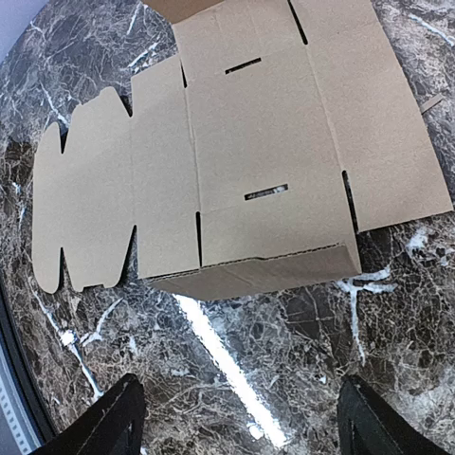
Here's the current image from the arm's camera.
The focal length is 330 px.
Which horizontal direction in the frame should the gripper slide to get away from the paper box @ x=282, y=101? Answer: left
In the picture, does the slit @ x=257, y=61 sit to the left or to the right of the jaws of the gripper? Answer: right
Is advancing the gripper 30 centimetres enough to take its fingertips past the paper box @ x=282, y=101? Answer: yes
